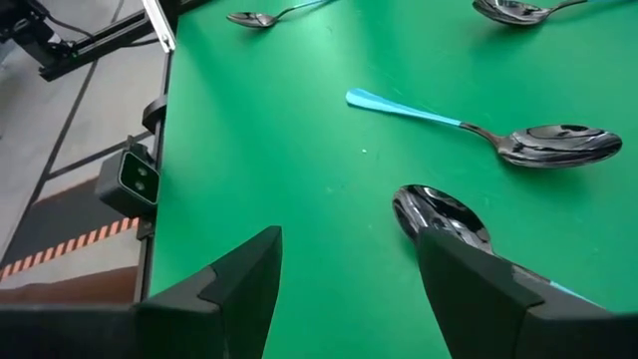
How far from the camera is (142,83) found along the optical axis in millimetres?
2314

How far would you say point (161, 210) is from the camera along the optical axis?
0.296 metres

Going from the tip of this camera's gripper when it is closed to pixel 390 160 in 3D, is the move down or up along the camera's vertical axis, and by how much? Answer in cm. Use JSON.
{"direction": "up", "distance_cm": 3.5}

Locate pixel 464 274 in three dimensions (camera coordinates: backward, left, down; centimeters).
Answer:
(-7.8, -3.5, 2.3)

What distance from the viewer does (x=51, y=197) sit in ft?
5.994

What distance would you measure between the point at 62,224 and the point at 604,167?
6.914 ft

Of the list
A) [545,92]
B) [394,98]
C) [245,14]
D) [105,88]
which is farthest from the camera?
[105,88]

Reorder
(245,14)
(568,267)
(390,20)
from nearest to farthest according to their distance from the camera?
(568,267)
(390,20)
(245,14)

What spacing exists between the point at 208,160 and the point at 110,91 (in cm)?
264.3

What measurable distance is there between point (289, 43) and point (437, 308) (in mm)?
378

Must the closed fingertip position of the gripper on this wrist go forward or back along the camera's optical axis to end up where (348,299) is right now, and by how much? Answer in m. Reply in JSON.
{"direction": "forward", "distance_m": 0.091}

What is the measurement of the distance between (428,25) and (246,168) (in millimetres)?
238

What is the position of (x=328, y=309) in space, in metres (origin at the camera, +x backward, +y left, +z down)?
(-0.200, -0.005, 0.080)

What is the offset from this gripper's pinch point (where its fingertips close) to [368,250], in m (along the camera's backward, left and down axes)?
(-0.105, -0.021, 0.027)

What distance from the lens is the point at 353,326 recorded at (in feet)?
0.624

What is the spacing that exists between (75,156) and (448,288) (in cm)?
250.2

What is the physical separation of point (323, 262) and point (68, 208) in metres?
2.028

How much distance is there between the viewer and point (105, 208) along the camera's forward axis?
162.0cm

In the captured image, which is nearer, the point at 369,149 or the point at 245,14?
the point at 369,149

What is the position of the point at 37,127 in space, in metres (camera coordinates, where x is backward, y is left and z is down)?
(-2.461, 2.183, -0.420)

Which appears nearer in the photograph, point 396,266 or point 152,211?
point 396,266

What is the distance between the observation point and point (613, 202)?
185mm

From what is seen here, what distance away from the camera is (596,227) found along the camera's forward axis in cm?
18.1

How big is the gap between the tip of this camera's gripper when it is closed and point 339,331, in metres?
0.108

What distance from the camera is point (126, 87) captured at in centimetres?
235.5

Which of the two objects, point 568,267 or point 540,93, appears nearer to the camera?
point 568,267

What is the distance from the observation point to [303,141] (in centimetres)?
29.3
